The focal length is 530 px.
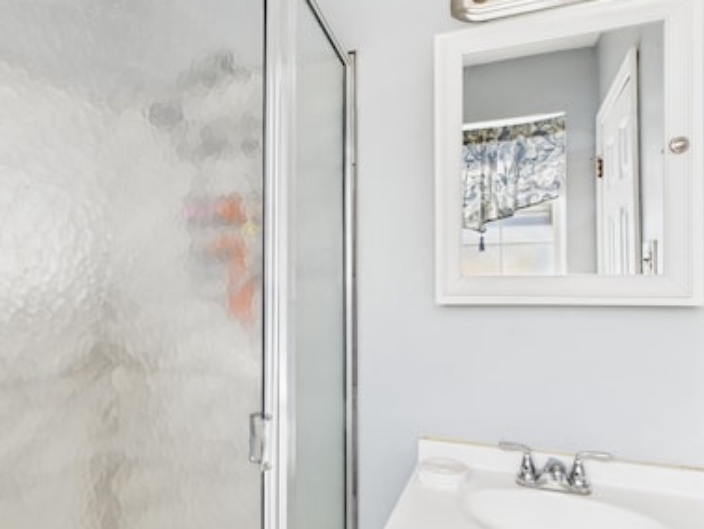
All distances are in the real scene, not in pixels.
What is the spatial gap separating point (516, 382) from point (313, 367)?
0.54m

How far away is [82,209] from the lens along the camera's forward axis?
780mm

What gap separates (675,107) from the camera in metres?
1.29

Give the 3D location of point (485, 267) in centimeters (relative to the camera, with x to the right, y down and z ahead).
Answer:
(33, 1, 138)

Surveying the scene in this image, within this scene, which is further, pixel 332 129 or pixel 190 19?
pixel 332 129

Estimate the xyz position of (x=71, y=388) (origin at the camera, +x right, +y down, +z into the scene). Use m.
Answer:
(-0.43, 0.19, 0.75)

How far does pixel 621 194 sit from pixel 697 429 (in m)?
0.56

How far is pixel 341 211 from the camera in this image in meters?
1.44

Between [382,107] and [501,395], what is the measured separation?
2.76 feet

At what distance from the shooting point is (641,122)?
1310 mm

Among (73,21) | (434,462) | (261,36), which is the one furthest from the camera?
(434,462)

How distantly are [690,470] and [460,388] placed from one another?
0.52 metres

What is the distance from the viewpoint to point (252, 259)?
3.23 ft

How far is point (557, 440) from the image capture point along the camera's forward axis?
1.32 meters

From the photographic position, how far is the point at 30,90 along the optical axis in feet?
2.41

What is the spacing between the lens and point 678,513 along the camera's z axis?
1134 mm

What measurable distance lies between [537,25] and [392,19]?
380 mm

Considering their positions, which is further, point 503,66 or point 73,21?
point 503,66

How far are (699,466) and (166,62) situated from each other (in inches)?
55.1

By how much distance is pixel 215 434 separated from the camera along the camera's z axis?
919mm

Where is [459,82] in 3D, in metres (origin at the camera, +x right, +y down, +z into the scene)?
(0.26, -0.46, 1.42)

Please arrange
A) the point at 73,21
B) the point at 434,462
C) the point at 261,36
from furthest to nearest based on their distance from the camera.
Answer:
1. the point at 434,462
2. the point at 261,36
3. the point at 73,21
